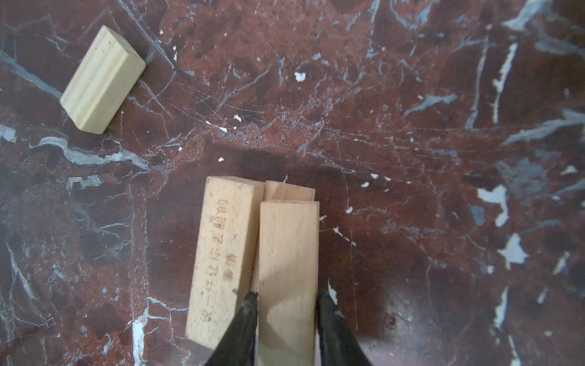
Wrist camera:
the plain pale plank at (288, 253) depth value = 8 cm
